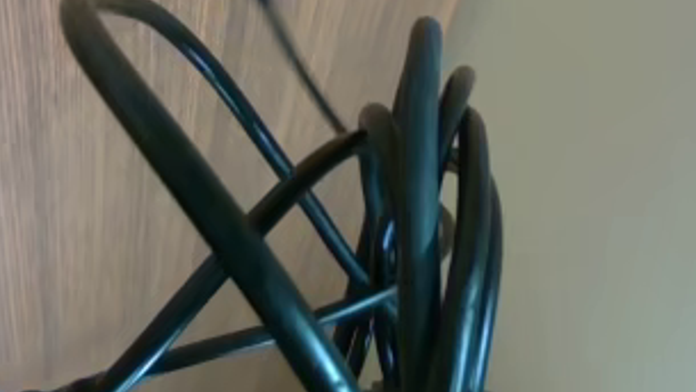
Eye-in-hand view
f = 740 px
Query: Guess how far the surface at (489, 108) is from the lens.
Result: approximately 57.2 cm
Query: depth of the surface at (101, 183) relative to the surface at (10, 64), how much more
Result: approximately 7.9 cm
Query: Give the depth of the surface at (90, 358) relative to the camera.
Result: approximately 45.3 cm
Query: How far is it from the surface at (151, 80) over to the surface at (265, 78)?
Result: approximately 7.8 cm
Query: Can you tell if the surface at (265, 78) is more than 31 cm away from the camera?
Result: yes
